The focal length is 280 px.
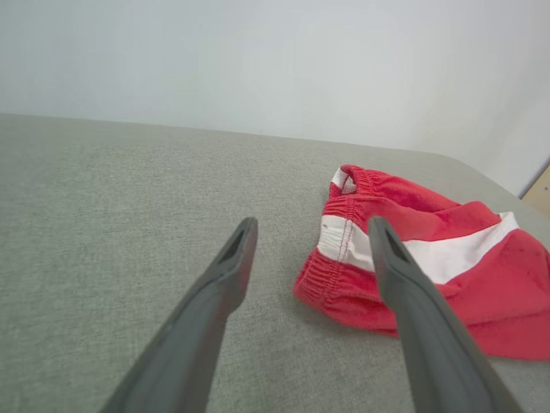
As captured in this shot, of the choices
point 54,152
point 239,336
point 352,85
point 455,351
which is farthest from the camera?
point 352,85

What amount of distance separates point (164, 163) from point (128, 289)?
0.448 feet

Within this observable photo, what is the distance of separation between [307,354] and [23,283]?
5.93 inches

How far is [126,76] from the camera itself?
43.9 centimetres

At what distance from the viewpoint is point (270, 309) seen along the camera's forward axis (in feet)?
0.560

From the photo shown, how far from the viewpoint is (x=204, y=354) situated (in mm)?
66

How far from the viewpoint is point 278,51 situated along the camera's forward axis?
491 mm

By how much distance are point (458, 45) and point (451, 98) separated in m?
0.131

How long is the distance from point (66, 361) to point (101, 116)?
43.0 cm

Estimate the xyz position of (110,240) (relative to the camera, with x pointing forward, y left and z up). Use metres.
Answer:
(0.182, 0.101, -0.021)

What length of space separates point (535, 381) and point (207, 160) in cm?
32.7

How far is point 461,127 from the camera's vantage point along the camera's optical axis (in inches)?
29.22

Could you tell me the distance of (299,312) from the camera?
17.4 cm

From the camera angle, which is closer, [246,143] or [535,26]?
[246,143]

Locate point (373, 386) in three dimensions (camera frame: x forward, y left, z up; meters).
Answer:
(0.151, -0.055, -0.100)

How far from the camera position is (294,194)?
27.5 centimetres

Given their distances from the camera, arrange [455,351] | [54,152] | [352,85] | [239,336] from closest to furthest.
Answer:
[455,351] → [239,336] → [54,152] → [352,85]

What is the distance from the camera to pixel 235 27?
0.449 meters

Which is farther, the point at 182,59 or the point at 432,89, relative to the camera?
the point at 432,89

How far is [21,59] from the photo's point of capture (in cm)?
38.4

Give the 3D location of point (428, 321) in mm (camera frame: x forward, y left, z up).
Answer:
(62, -36, -27)

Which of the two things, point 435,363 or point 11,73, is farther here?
point 11,73

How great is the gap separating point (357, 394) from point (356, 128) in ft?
1.933
